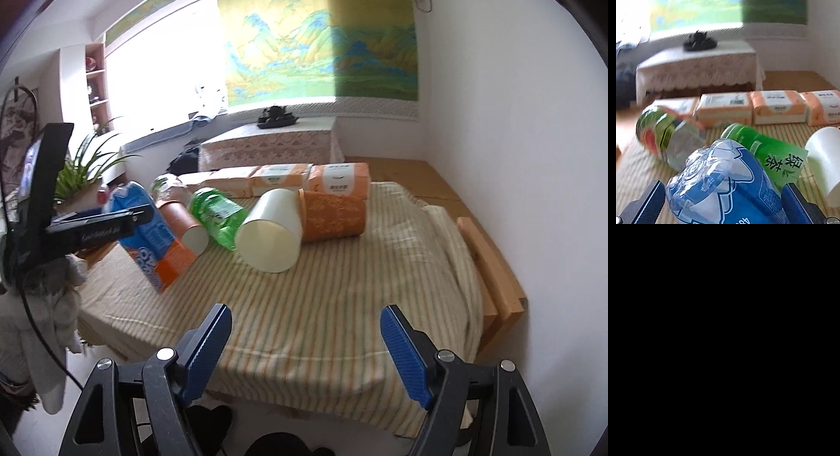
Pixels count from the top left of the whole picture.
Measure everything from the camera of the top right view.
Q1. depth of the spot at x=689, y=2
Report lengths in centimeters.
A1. 142.2 cm.

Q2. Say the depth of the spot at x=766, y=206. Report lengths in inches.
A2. The camera is 3.5 in from the spot at x=766, y=206.

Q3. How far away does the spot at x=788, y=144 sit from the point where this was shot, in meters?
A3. 0.232 m or so.

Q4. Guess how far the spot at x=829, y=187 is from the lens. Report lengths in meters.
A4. Looks like 0.177 m.

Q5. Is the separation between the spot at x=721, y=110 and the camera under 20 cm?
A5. no

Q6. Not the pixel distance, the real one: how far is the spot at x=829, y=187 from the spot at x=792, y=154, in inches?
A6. About 2.5 in apart.

